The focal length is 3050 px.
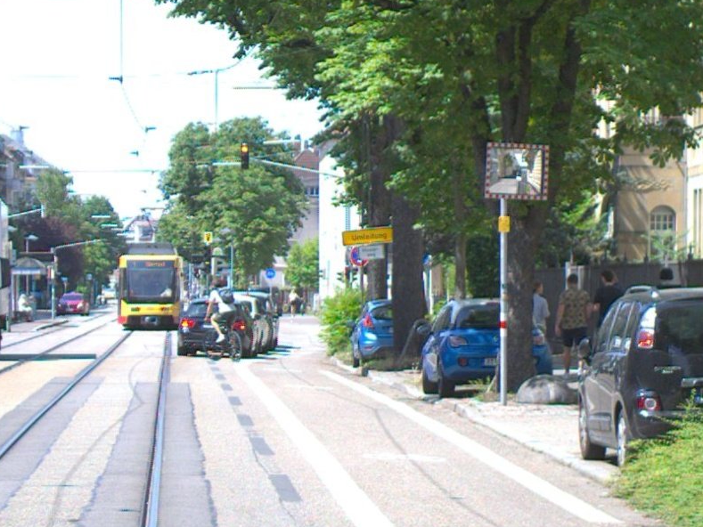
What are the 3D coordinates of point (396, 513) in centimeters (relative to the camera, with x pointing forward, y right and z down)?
(2154, 32, 175)

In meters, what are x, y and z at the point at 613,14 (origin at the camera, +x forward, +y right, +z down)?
(41.00, 3.49, -3.30)

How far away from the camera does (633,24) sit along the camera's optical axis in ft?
125

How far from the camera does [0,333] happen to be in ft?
218

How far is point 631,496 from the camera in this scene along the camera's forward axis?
24.8 m

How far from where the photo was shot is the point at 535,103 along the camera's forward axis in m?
42.0

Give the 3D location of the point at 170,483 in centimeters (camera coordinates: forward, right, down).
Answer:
(2410, -143, 173)

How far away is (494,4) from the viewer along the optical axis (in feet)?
134

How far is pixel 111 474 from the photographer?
2487 centimetres

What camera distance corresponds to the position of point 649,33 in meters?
38.3

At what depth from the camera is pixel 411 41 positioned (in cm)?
4910

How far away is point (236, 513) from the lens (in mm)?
21233
